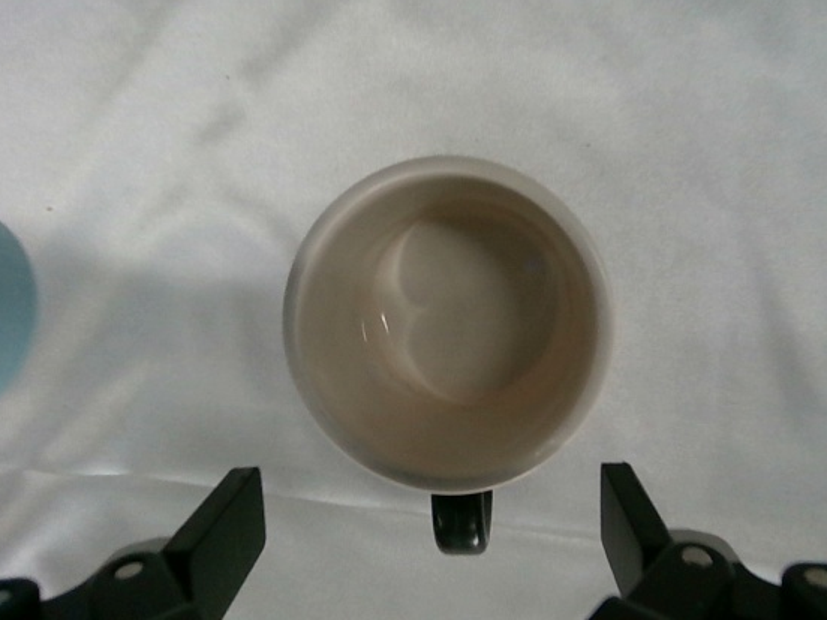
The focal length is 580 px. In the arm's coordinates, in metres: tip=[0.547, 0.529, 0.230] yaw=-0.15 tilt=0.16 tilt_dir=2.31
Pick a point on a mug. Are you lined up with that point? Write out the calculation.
Mug: at (447, 322)
Spot straight below the gripper: (472, 397)
Gap right in the picture: about -0.010 m
Gap up in the picture: about 0.033 m
Picture right, in the arm's axes = (cos(yaw), sin(yaw)) = (cos(-0.15), sin(-0.15)) = (0.989, -0.149)
Picture up, in the arm's axes = (-sin(yaw), cos(yaw)) = (0.149, 0.989)
Move = gap right * picture right + gap up * picture up = -0.010 * (0.989, -0.149) + 0.033 * (0.149, 0.989) = (-0.005, 0.034) m
New position = tip + move = (0.547, 0.529) + (-0.005, 0.034) = (0.542, 0.563) m
Length of the move = sqrt((-0.005)^2 + 0.034^2) = 0.034 m
Lined up (within 0.02 m)? 0.034 >= 0.02, so no
